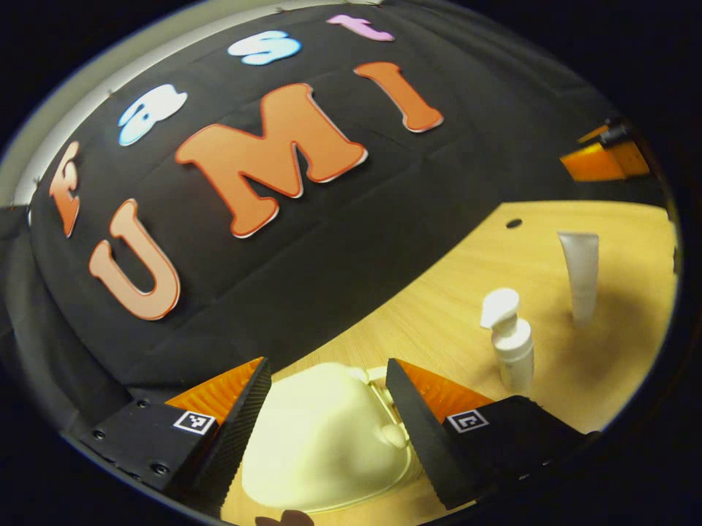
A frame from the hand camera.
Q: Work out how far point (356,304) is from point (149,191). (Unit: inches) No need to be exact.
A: ~28 inches
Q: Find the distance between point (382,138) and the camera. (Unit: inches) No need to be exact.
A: Close to 23 inches.
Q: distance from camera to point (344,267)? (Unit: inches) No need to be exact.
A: I'd say 25 inches.
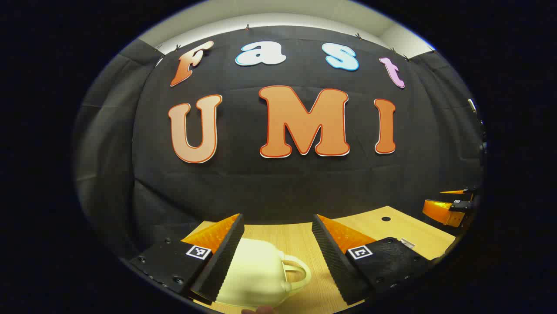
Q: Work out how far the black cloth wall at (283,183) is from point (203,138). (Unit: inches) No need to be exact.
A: ~17 inches
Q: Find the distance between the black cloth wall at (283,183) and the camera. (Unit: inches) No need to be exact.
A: Close to 24 inches.
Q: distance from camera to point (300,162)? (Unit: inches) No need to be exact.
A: I'd say 24 inches.
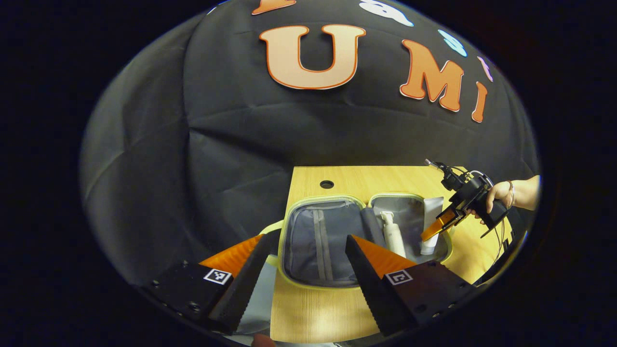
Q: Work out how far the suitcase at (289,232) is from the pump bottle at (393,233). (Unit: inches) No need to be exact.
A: ~11 inches
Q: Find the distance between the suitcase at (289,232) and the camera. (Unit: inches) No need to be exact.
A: Close to 15 inches.
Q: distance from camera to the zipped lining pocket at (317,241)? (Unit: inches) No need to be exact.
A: I'd say 14 inches.
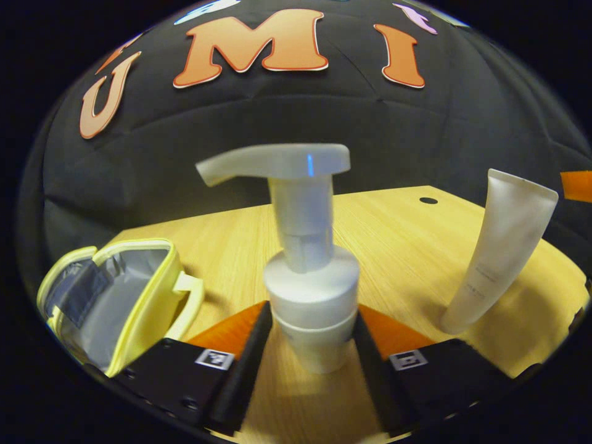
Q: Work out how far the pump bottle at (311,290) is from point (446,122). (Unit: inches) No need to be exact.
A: ~32 inches
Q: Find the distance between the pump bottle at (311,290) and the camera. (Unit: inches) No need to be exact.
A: Close to 3 inches.
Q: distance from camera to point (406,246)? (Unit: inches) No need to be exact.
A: I'd say 12 inches.
